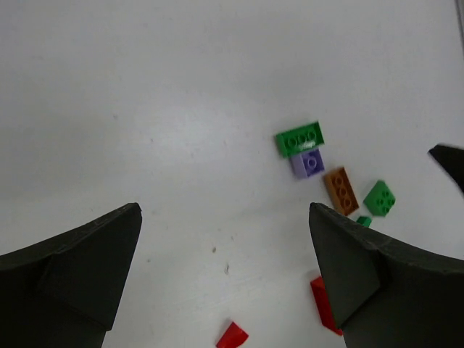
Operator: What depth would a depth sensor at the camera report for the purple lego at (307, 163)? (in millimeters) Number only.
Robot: 347
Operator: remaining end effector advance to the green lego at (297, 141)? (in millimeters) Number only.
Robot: 179
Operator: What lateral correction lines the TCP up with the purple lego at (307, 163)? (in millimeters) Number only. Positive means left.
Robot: -96
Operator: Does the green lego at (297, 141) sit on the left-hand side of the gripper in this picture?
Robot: Nope.
